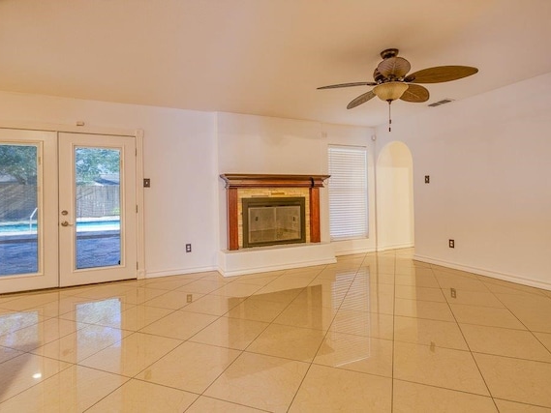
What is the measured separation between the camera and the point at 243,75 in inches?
137

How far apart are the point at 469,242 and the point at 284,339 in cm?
342

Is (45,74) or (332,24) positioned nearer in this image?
(332,24)

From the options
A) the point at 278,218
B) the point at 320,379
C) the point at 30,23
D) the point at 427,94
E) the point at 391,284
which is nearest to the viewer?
the point at 320,379

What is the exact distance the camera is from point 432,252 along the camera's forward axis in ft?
16.4

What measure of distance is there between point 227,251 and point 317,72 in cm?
271

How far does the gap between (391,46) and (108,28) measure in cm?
243

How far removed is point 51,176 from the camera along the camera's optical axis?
4.04m

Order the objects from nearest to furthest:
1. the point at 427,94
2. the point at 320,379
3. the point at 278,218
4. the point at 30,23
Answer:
the point at 320,379, the point at 30,23, the point at 427,94, the point at 278,218

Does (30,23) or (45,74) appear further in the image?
(45,74)

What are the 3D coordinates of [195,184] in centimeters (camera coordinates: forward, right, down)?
(476, -122, -34)

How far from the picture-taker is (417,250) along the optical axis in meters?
5.25

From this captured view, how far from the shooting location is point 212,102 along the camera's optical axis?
4338 millimetres

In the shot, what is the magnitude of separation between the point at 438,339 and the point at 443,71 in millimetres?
2157

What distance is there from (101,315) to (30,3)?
2.64 m

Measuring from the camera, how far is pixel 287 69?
330cm

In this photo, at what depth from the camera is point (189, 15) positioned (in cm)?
236

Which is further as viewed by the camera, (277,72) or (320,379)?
(277,72)

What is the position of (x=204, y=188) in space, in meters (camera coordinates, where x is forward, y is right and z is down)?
(4.83, -1.09, -0.29)

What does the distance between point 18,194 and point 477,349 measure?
5.10 m

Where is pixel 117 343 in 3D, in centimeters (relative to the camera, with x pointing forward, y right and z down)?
(246, -123, 108)

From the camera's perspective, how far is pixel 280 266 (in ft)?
15.6

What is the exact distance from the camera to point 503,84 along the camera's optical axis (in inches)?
150
